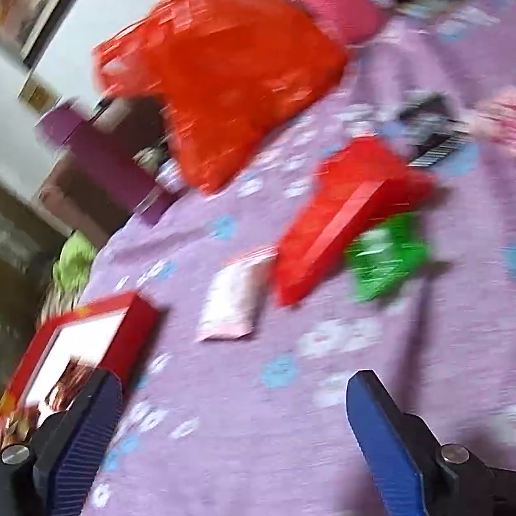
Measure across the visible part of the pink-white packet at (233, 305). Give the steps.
True size ~ 6.7 cm
Edge pixels: (222, 340), (251, 251)
Size in pixels = sqrt((251 - 222)**2 + (340 - 251)**2) = 94 px
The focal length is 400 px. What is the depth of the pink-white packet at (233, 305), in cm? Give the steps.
Depth = focal length * true size / size in pixels = 400 * 6.7 / 94 = 28.5 cm
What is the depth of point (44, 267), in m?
3.233
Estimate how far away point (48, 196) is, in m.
1.405
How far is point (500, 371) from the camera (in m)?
0.124
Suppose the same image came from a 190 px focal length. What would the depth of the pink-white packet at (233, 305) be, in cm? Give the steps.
Depth = focal length * true size / size in pixels = 190 * 6.7 / 94 = 13.5 cm
